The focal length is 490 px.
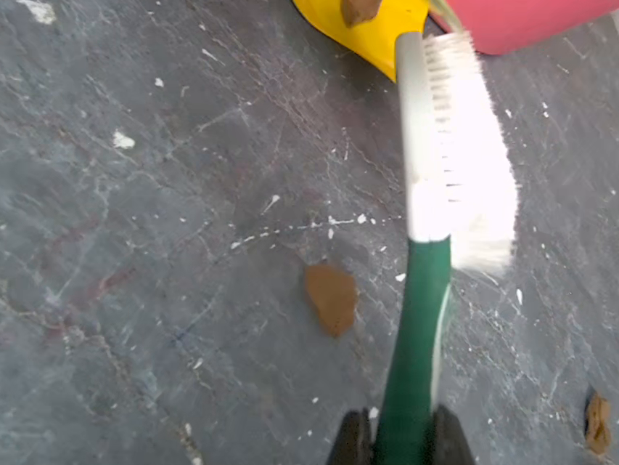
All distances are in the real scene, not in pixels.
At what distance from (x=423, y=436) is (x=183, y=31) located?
0.188 m

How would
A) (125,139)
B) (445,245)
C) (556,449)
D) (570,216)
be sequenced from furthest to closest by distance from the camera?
(570,216) > (556,449) > (125,139) > (445,245)

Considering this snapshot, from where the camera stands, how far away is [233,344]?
21.3 cm

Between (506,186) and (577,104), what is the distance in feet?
1.156

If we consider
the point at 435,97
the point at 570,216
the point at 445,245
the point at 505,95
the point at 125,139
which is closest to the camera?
the point at 445,245

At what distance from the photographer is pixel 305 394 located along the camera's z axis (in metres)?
0.226

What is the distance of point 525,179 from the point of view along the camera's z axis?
33.2cm

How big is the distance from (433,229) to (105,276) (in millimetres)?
132

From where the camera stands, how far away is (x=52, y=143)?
0.622 ft

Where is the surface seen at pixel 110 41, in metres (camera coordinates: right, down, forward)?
(-0.076, -0.071, 0.203)

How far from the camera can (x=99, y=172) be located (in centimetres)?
19.6

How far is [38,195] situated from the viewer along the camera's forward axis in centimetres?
18.7

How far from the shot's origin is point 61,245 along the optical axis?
188mm

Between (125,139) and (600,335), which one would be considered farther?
(600,335)

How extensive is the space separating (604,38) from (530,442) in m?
0.381

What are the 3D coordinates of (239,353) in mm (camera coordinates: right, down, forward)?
(-25, 43, 214)

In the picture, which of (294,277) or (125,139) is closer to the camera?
(125,139)

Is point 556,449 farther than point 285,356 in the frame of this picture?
Yes

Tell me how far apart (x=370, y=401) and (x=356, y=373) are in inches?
0.56

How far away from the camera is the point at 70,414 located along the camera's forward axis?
185 mm

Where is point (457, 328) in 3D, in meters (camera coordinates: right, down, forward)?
(0.085, 0.051, 0.277)

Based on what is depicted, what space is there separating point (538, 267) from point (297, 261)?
0.189 m

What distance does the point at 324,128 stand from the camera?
248 mm
